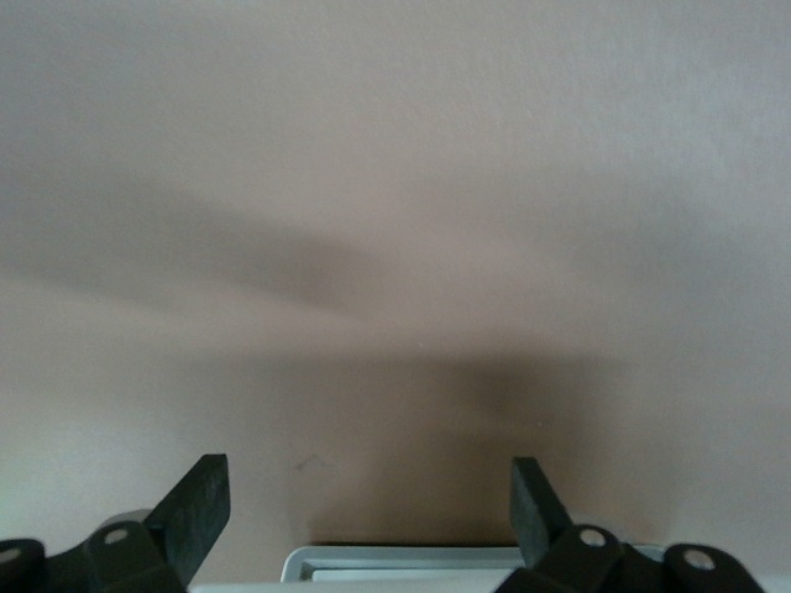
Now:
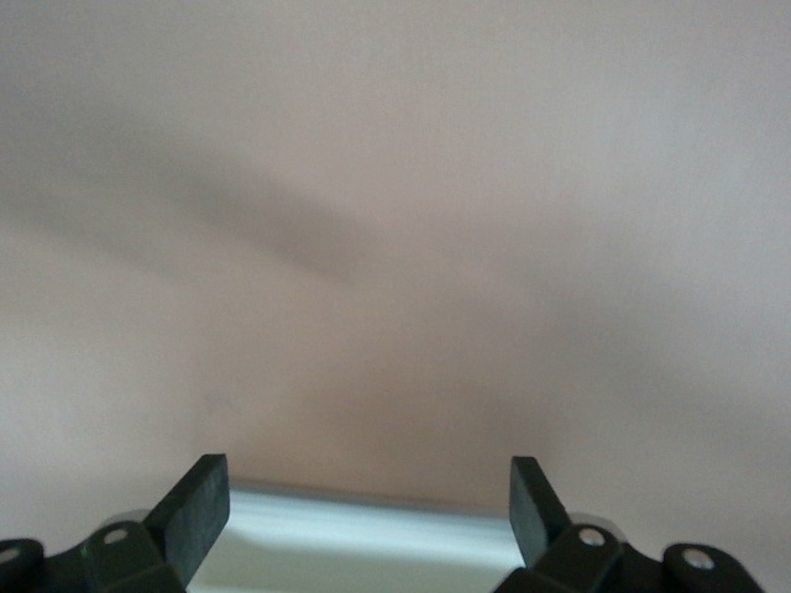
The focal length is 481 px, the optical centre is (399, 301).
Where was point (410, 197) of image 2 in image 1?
[492, 214]
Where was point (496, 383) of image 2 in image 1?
[608, 402]
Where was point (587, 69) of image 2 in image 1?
[690, 31]
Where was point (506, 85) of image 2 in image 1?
[591, 70]
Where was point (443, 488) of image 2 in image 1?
hidden
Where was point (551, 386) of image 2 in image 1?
[673, 396]
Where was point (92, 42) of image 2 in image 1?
[128, 109]
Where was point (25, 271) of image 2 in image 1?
[97, 353]
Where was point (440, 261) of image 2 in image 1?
[533, 279]
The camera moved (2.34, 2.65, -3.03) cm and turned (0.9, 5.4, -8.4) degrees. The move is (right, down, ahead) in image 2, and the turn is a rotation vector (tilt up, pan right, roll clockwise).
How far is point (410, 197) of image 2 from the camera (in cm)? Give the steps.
Same point in image 1: (492, 214)
Lens distortion: small
With the camera's turn undone = (492, 214) rotated by (-0.9, -5.4, 8.4) degrees = (457, 234)
Parallax in x = 457 - 410 = 47 px
Pixels from centre = 457 - 399 = 58 px
Depth = (focal length * move right - pixels from centre * move ahead) / parallax = (481 * 2.34 - 58 * (-3.03)) / 47 = (1125.54 - (-175.74)) / 47 = 1301.28 / 47 = 27.7 cm
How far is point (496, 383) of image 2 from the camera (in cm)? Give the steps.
Same point in image 1: (608, 402)
Lens distortion: small
With the camera's turn undone = (608, 402) rotated by (-0.9, -5.4, 8.4) degrees = (540, 432)
Parallax in y = 432 - 383 = 49 px
Pixels from centre = 432 - 301 = 131 px
Depth = (focal length * move down - pixels from centre * move ahead) / parallax = (481 * 2.65 - 131 * (-3.03)) / 49 = (1274.65 - (-396.93)) / 49 = 1671.58 / 49 = 34.1 cm
